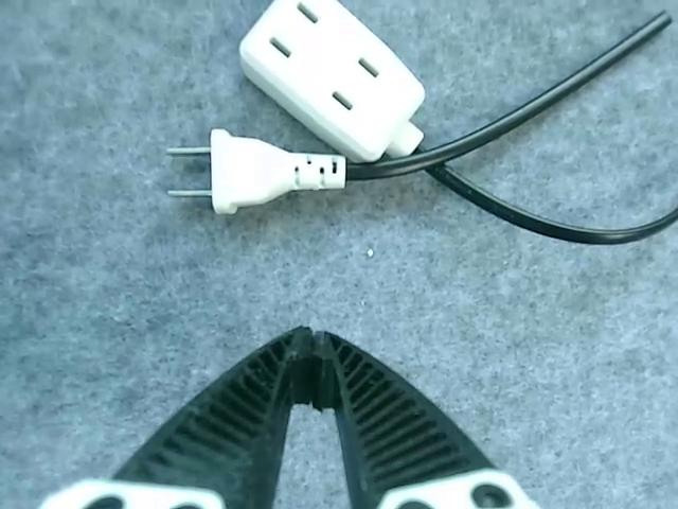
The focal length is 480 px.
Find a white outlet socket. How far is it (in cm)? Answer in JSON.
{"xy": [331, 76], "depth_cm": 13.4}
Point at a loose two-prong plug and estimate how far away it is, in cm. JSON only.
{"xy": [252, 176], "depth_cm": 13.8}
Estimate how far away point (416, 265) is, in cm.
16.2
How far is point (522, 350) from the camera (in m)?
0.167
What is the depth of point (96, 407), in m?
0.148
